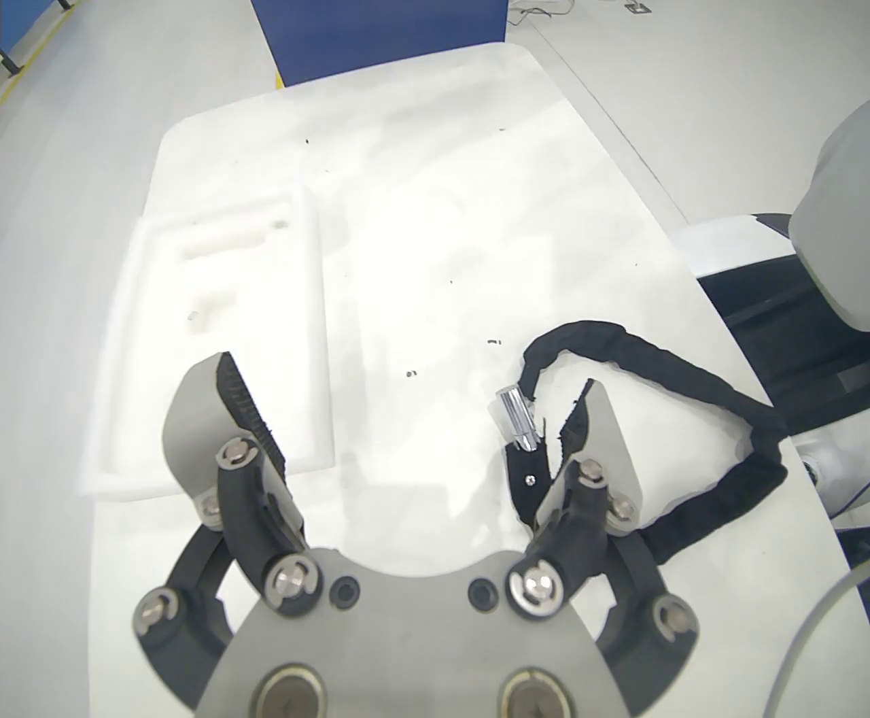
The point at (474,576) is 8 inches above the table.
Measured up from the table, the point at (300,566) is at 8 inches.
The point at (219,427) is 7 inches above the table.
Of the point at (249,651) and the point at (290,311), the point at (249,651) is higher.
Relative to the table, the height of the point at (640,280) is 0 inches.
